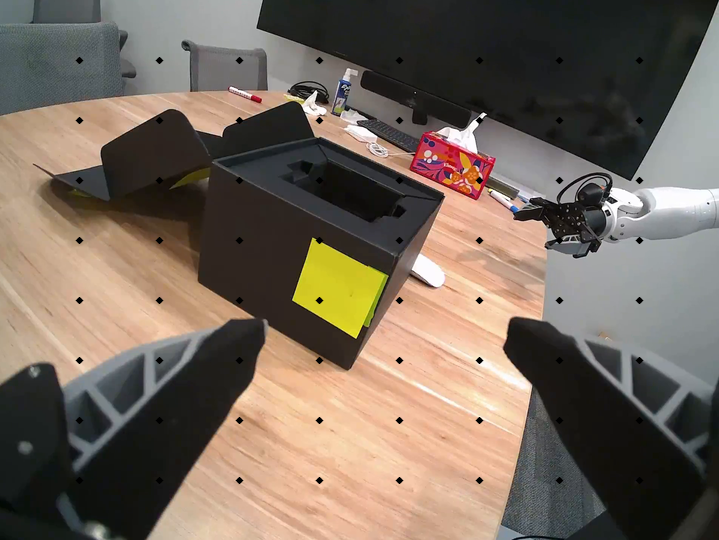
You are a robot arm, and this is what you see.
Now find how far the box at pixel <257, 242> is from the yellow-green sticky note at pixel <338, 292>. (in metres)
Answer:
0.098 m
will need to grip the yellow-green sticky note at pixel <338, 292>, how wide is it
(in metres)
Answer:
0.081 m
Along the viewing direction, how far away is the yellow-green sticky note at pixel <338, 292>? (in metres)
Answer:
0.349 m
